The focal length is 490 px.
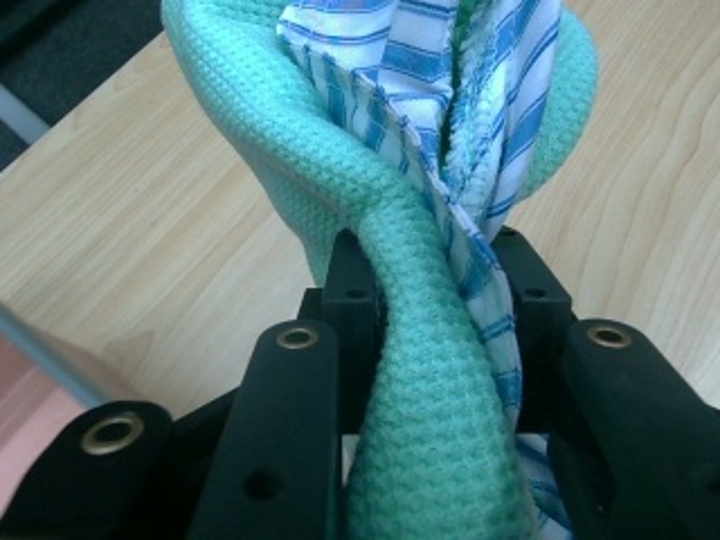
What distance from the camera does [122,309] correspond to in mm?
294

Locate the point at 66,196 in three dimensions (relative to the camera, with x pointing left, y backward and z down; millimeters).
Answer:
(194, -335, -48)

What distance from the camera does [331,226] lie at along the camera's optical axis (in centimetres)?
10.8

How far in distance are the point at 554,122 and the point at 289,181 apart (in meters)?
0.058

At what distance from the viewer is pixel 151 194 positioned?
0.323 meters

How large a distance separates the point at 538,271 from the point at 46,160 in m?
0.371

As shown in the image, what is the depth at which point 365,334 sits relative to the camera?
83 millimetres

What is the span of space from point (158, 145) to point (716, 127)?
35.2cm

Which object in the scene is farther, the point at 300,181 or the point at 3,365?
the point at 3,365

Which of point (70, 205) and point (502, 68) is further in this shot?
point (70, 205)

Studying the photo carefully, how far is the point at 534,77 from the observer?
3.51 inches

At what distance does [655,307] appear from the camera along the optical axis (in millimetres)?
238

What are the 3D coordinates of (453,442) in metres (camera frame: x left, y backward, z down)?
(-0.014, -0.072, 0.026)

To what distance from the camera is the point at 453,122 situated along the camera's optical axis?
98 mm

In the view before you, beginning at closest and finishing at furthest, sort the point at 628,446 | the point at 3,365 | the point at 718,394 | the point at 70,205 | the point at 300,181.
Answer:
the point at 628,446
the point at 300,181
the point at 718,394
the point at 3,365
the point at 70,205

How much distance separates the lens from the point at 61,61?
4.640 ft

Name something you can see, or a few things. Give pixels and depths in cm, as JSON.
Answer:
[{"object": "green waffle-weave cloth", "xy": [410, 372], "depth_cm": 7.8}, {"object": "blue-and-white striped cloth", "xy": [421, 68], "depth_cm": 10.2}]

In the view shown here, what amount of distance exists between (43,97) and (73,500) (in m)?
1.628
